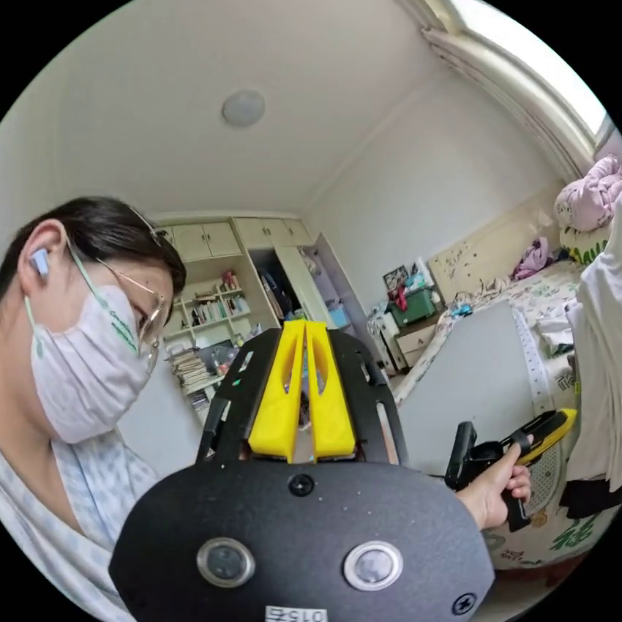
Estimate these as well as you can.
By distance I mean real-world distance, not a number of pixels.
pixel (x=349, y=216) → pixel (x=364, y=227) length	0.32 meters.
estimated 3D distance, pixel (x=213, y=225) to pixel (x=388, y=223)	2.39 meters.
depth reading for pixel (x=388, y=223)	2.50 meters.
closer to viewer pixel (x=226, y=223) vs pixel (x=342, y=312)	Pixel (x=226, y=223).
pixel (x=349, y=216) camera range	2.89 meters.
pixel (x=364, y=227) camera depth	2.76 meters.
